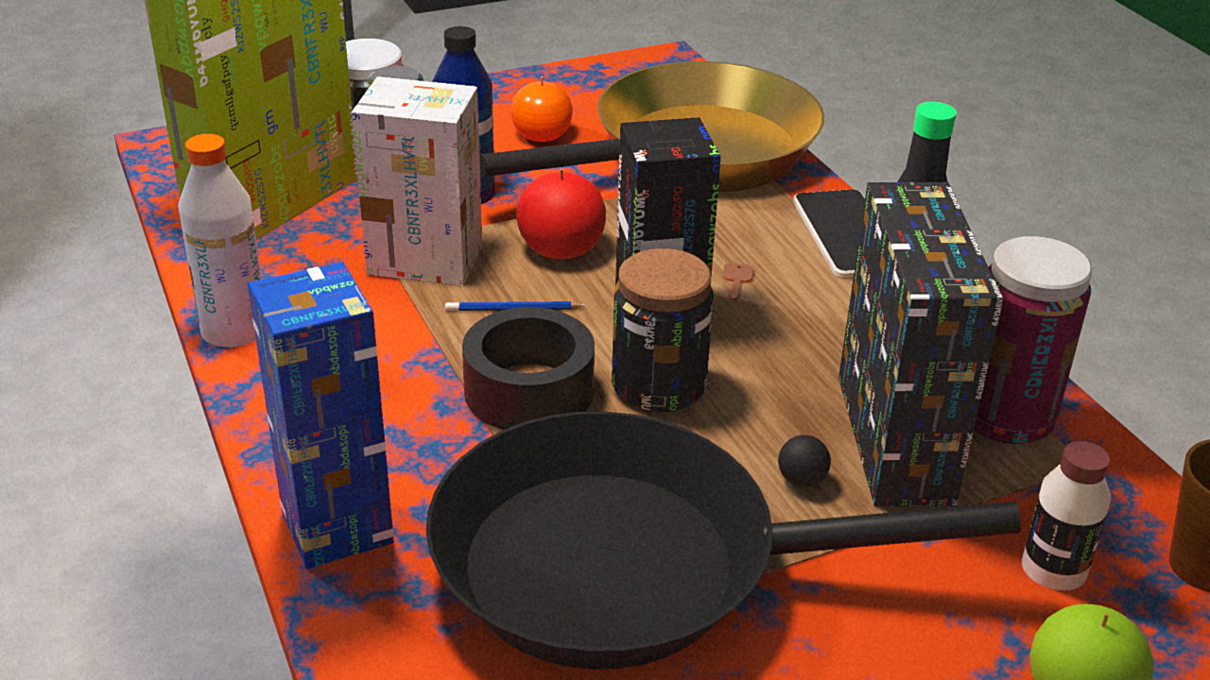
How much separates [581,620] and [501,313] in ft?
1.03

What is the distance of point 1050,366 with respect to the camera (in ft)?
3.55

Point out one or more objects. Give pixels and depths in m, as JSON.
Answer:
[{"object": "box", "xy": [419, 179], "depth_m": 1.241}]

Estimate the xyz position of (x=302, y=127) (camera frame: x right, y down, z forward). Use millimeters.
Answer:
(-289, -203, 1361)

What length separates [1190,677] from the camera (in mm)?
944

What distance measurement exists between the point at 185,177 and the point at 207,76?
11.6 centimetres

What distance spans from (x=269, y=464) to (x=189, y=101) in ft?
1.18

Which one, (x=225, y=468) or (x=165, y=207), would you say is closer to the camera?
(x=225, y=468)

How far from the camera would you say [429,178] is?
1238mm

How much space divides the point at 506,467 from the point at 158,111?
106.61 inches

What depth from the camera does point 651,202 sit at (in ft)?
3.81

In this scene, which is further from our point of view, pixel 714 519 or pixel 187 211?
pixel 187 211

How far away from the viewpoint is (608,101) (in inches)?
60.21

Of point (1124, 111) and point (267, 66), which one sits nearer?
point (267, 66)

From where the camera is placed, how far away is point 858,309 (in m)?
1.12

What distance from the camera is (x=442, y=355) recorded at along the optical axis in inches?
47.90

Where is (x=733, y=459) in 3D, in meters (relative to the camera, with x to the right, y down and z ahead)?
(0.094, 0.088, 1.042)

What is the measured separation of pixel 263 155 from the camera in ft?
4.36
